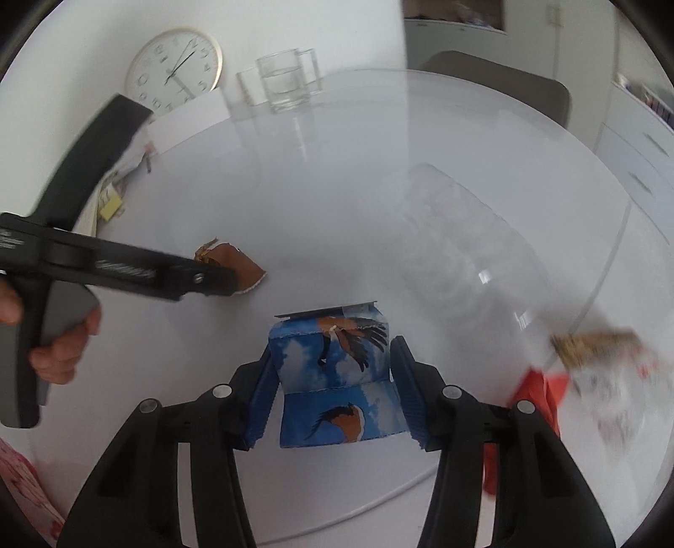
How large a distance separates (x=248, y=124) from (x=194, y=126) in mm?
163

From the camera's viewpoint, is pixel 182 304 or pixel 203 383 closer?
pixel 203 383

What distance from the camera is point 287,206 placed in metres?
0.243

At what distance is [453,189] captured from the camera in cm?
22.5

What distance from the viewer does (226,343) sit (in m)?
0.170

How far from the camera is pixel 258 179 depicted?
283mm

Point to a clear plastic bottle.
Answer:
(472,253)

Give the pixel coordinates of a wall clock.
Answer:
[173,72]

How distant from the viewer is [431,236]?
197mm

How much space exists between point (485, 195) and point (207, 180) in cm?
34.4

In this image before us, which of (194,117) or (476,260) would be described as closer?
(476,260)

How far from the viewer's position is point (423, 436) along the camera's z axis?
0.065 metres

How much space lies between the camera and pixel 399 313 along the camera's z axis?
0.165 meters

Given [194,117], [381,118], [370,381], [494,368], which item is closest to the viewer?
[370,381]

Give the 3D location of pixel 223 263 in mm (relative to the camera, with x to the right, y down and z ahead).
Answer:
(-87, -11, 189)

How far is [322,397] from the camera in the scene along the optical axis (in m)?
0.102

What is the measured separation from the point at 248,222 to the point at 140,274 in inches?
6.11

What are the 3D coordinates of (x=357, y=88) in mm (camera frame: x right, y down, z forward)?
(46, -411, 454)

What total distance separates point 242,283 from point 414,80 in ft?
2.018
